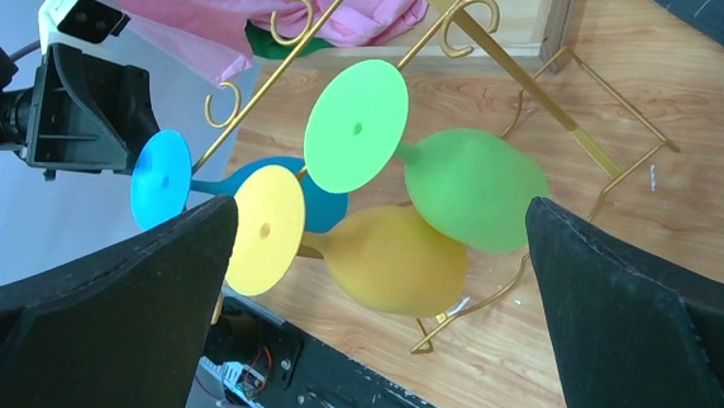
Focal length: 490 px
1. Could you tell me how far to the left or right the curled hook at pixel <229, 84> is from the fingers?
left by 10.9 cm
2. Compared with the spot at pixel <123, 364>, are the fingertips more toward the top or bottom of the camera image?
top
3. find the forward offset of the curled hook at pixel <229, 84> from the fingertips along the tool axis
16.3 cm
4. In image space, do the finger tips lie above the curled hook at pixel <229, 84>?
no
